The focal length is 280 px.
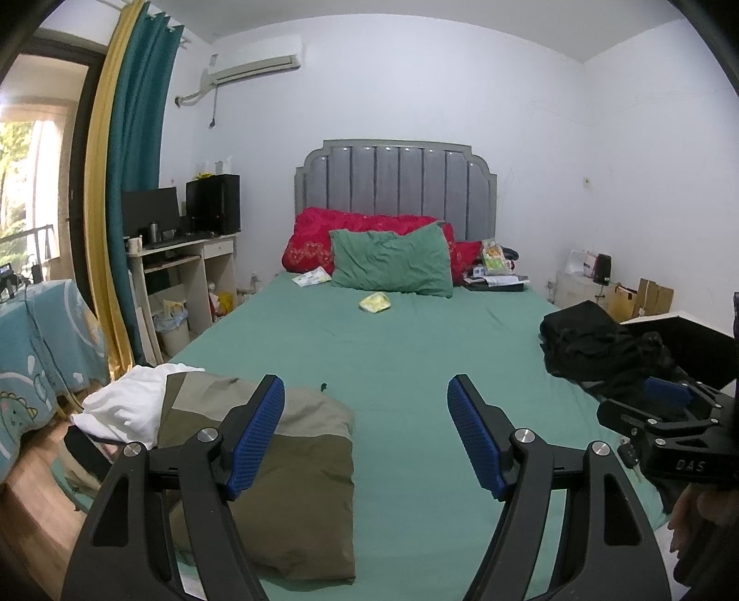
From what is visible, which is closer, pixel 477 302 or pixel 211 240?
pixel 477 302

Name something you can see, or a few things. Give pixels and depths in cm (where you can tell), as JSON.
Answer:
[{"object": "yellow packet", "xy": [377, 303], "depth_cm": 112.8}, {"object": "white garment", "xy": [129, 407]}, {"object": "green bed", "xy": [407, 351], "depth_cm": 80.1}, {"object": "green pillow", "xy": [393, 263], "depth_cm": 135.4}, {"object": "monitor", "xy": [151, 210], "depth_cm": 129.3}]

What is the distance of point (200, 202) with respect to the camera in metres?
1.611

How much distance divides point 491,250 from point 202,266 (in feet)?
5.728

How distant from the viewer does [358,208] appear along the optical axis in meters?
1.888

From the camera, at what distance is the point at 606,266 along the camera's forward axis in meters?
1.728

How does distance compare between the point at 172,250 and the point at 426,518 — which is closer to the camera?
the point at 426,518

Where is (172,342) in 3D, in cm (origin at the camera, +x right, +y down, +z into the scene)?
(-111.0, 23.0, 135.5)

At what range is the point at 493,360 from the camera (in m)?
0.745

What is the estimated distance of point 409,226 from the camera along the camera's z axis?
1.618 metres

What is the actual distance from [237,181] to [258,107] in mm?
626

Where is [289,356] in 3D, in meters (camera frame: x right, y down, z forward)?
(-0.205, 0.145, 0.742)

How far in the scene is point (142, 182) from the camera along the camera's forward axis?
1250 mm

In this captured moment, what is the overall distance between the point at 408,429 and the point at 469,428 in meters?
0.446

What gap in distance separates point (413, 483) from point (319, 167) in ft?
6.224

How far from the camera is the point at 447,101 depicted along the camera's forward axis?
163.7 cm

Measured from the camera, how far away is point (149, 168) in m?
1.248
